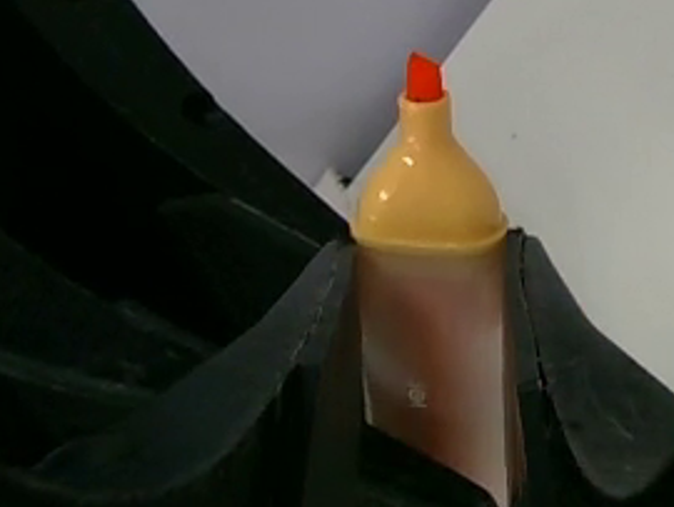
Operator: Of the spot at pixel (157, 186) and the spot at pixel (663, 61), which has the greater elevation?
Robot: Of the spot at pixel (157, 186) and the spot at pixel (663, 61), the spot at pixel (157, 186) is higher.
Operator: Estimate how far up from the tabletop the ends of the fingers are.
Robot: The tool tip's height over the tabletop is 22.5cm.
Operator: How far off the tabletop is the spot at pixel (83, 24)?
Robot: The spot at pixel (83, 24) is 27.4cm above the tabletop.
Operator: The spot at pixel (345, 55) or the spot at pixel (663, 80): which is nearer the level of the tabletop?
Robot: Of the spot at pixel (345, 55) and the spot at pixel (663, 80), the spot at pixel (663, 80) is lower.
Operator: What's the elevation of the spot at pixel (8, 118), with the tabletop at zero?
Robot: Measured up from the tabletop, the spot at pixel (8, 118) is at 27.8cm.
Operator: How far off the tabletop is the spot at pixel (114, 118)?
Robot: Relative to the tabletop, the height of the spot at pixel (114, 118) is 26.4cm.
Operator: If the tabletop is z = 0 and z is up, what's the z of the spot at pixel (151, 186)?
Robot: Measured up from the tabletop, the spot at pixel (151, 186) is at 25.3cm.
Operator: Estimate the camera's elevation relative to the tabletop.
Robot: The lens's height over the tabletop is 31.1cm.
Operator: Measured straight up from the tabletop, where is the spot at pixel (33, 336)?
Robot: Relative to the tabletop, the height of the spot at pixel (33, 336) is 27.0cm.
